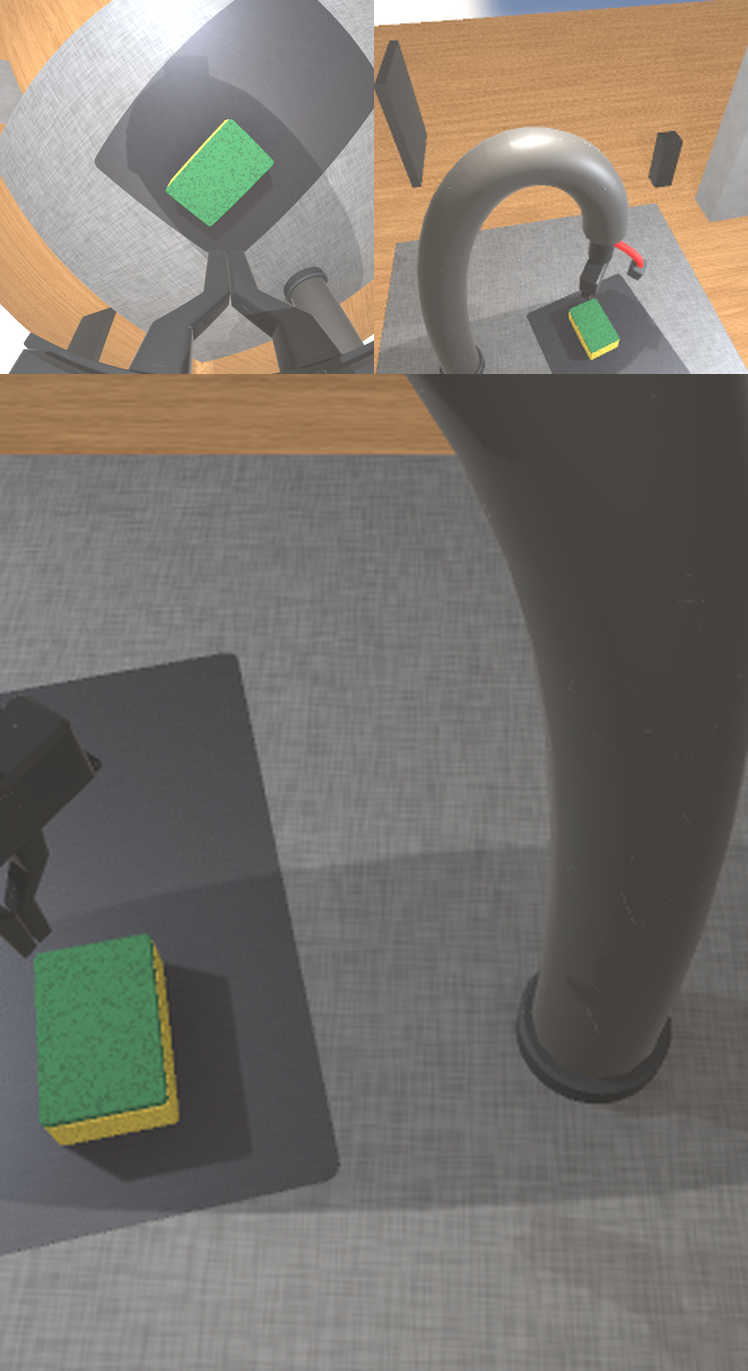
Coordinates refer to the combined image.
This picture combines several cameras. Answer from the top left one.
- Does the sponge at (219, 173) lie beyond 13 in of the camera? Write 1 for yes and 0 for no.
- 0
- Between the sponge at (219, 173) and pixel (359, 309), how far is it?
- About 109.0 in.
- Please determine how far apart pixel (63, 241) and pixel (121, 95) are.
- Estimated: 10.8 in.
- Pixel (359, 309) is how far from the camera?
- 55.6 in.
- Which of pixel (95, 135) and pixel (21, 70) is at the front, depth-wise?
- Pixel (95, 135) is closer.
